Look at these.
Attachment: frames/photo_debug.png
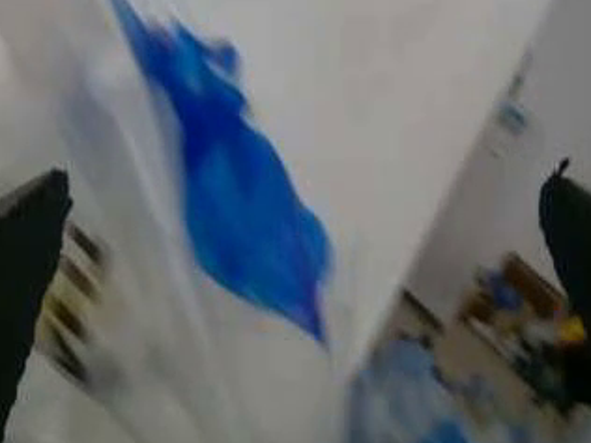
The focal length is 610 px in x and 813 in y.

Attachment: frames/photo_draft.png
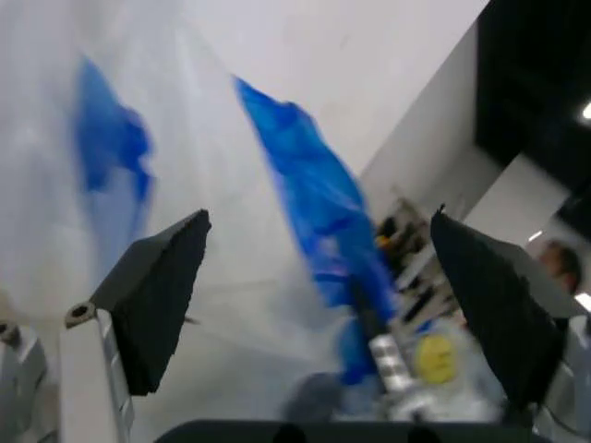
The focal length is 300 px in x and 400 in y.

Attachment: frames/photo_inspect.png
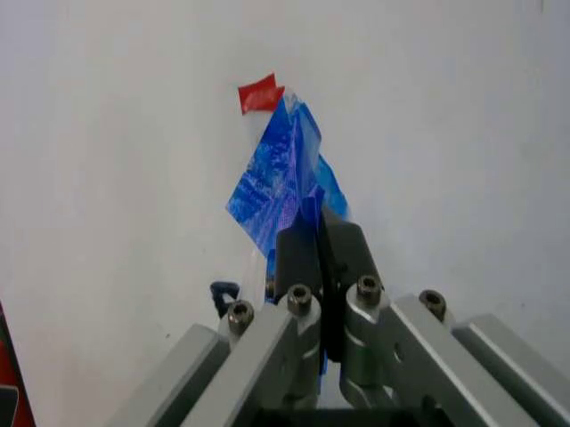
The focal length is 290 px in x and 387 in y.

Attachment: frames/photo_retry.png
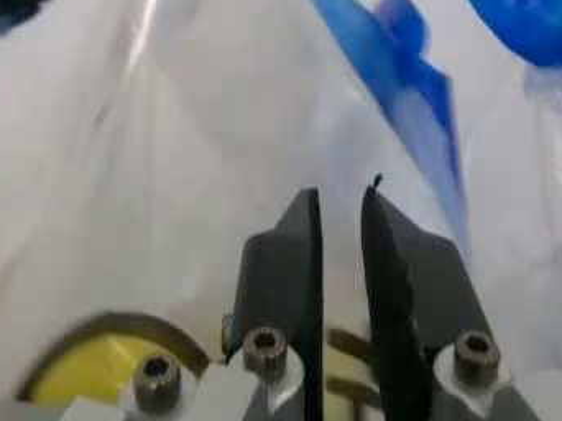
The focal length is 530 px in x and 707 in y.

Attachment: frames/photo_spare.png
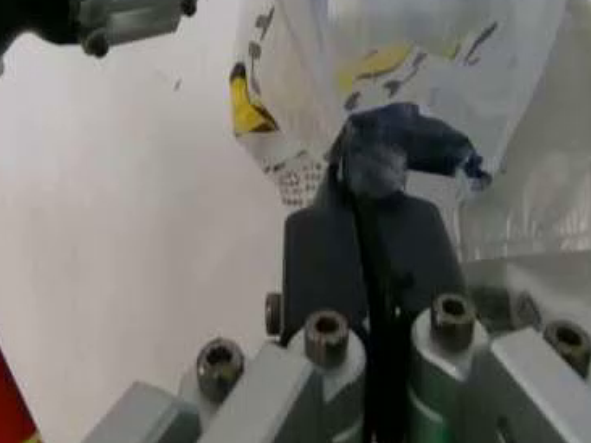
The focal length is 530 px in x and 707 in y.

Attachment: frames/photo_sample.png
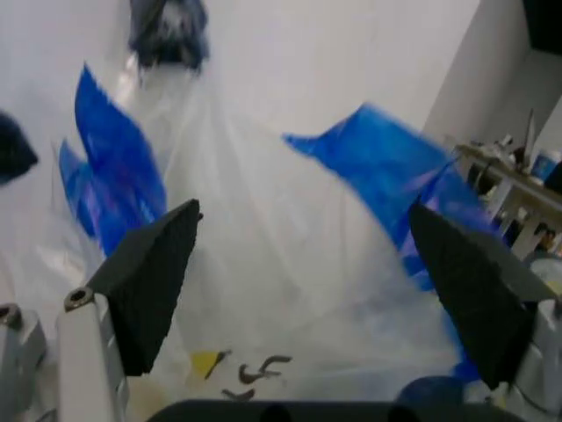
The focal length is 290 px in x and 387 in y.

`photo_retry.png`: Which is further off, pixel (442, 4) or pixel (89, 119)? Pixel (442, 4)
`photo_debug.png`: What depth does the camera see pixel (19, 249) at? About 0.098 m
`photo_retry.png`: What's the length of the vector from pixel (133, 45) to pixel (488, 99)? About 0.275 m
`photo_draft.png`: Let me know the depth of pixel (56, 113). About 0.244 m
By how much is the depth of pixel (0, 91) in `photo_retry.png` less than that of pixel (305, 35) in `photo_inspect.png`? 0.073 m
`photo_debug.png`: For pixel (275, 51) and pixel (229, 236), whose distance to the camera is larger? Pixel (275, 51)
